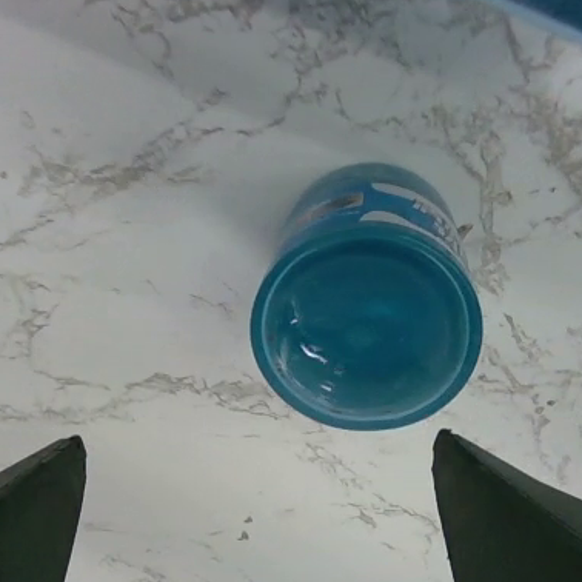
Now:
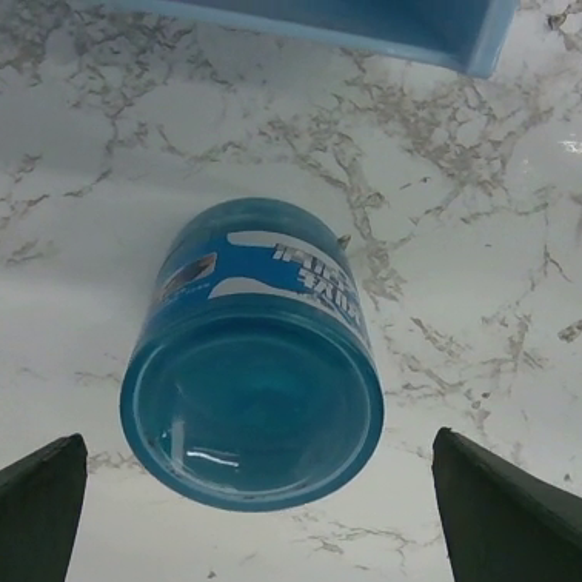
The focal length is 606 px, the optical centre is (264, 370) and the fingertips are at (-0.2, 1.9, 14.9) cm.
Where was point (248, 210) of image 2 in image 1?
[391, 172]
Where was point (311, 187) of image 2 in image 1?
[452, 173]
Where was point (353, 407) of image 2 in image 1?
[458, 351]
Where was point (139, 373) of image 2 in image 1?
[282, 271]
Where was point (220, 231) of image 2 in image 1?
[365, 181]
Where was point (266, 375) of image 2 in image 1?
[389, 300]
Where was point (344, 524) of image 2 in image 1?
[385, 498]
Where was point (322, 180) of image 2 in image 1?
[463, 170]
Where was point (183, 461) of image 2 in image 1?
[287, 365]
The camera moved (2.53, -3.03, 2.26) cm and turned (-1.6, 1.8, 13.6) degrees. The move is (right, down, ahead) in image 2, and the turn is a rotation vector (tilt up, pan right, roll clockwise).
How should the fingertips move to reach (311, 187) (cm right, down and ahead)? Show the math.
Match in image 1: (452, 173)
Lens distortion: small
Without the rotation = (452, 173) rotated by (1.6, -1.8, -13.6) degrees = (380, 119)
Shift in x = 380 − 311 = 69 px
Pixels from centre = 380 − 264 = 116 px
Depth = (focal length × move right − pixels from centre × move ahead) / shift = (606 × 2.53 − 116 × 2.26) / 69 = (1533.18 − 262.16) / 69 = 1271.02 / 69 = 18.4 cm
Right of the camera = (x − centre x) × depth / focal length = (311 − 264) × 18.4 / 606 = 1.4 cm
Down from the camera = (y − centre y) × depth / focal length = (187 − 370) × 18.4 / 606 = -5.6 cm
Offset = (right, down, depth) − fingertips = (1.4, -5.6, 18.4) − (-0.2, 1.9, 14.9) = (1.6, -7.5, 3.5) cm
If I closed now, would that point be between the fingertips? no
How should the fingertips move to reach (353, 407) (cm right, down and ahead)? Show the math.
Match in image 1: (458, 351)
Lens distortion: small
Without the rotation = (458, 351) rotated by (1.6, -1.8, -13.6) degrees = (426, 292)
Shift in y = 292 − 407 = -115 px
Pixels from centre = 292 − 370 = -78 px
Depth = (focal length × move down − pixels from centre × move ahead) / shift = (606 × (-3.03) − (-78) × 2.26) / (-115) = (-1836.18 − (-176.28)) / (-115) = -1659.9 / (-115) = 14.4 cm
Right of the camera = (x − centre x) × depth / focal length = (353 − 264) × 14.4 / 606 = 2.1 cm
Down from the camera = (y − centre y) × depth / focal length = (407 − 370) × 14.4 / 606 = 0.9 cm
Offset = (right, down, depth) − fingertips = (2.1, 0.9, 14.4) − (-0.2, 1.9, 14.9) = (2.3, -1.0, -0.5) cm
If I closed now, would that point be between the fingertips? maybe
